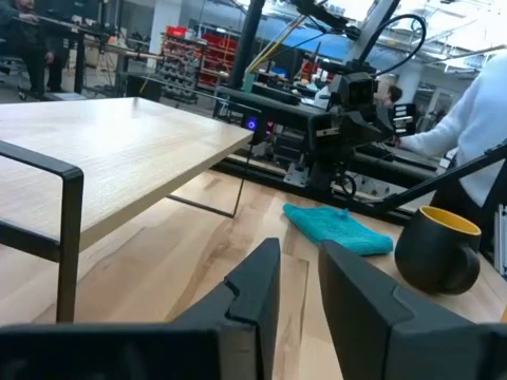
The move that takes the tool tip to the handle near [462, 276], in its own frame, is 25 cm to the right, 21 cm down and 30 cm forward.
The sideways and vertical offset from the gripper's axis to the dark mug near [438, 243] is 22 cm to the right and 17 cm down.
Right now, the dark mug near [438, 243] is 43 cm from the gripper tips.
